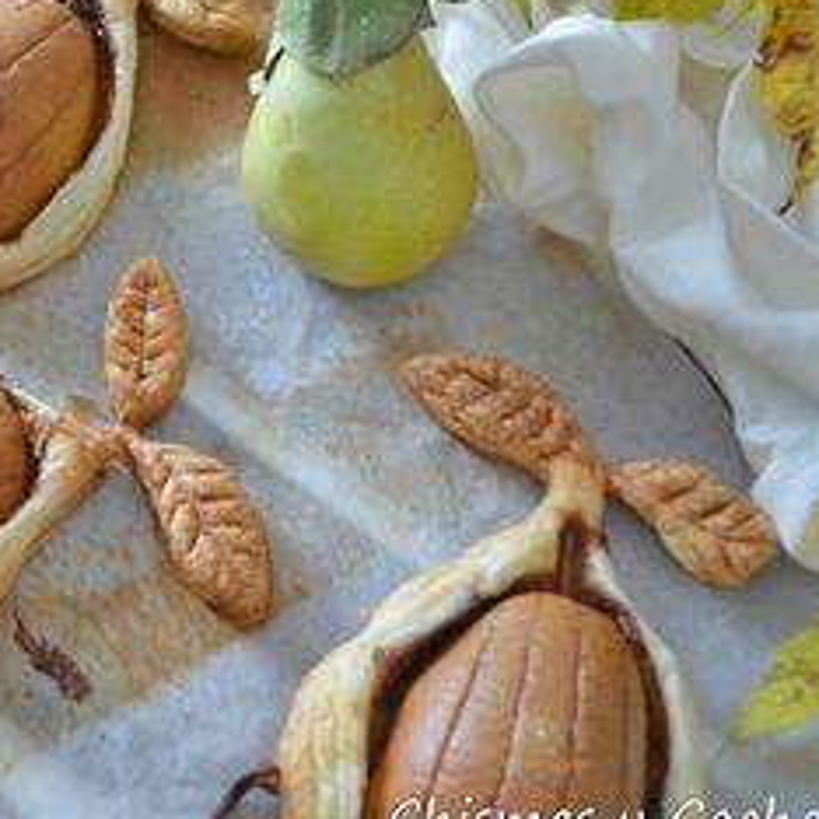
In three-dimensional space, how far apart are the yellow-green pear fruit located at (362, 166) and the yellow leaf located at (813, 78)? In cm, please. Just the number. 12.7
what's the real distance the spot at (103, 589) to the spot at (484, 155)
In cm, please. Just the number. 16.9
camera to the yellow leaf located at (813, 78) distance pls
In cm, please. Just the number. 77.4
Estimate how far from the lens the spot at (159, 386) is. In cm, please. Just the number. 76.3
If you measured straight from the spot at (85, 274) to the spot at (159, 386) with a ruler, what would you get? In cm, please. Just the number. 5.1
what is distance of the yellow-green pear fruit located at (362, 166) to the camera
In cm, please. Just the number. 76.3
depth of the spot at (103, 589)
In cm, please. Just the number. 74.5
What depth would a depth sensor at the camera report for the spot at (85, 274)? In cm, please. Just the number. 79.8
